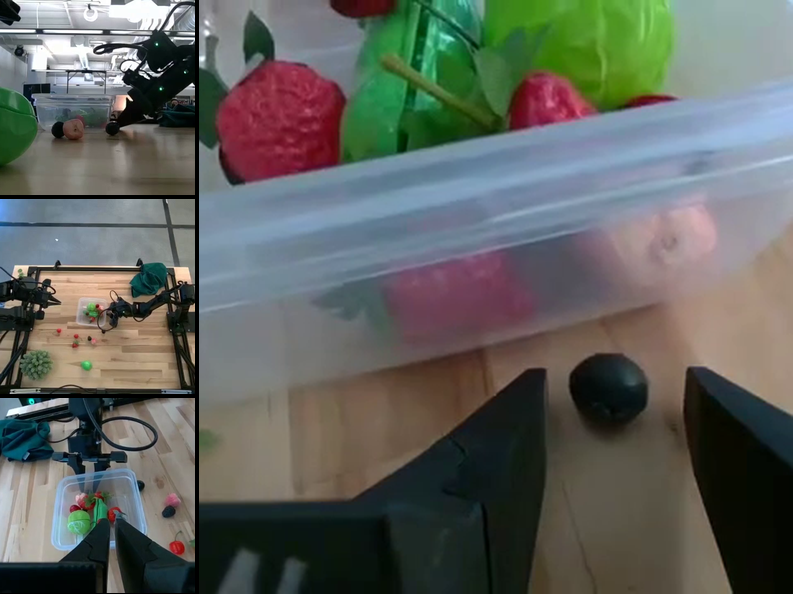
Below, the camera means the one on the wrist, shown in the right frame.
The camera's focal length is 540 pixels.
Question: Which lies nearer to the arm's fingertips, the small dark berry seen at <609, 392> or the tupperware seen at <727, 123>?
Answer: The small dark berry.

